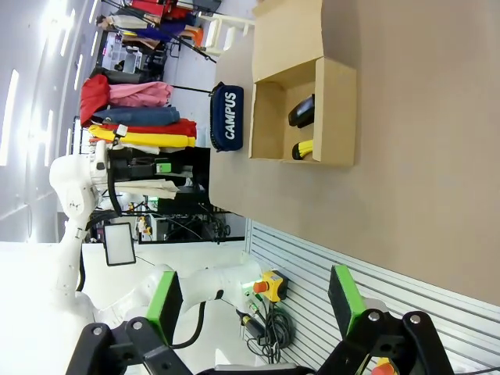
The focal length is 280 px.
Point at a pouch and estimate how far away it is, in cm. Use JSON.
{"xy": [227, 116], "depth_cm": 83.7}
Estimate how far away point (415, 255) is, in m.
0.371
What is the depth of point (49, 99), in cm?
393.9
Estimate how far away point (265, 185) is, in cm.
75.6
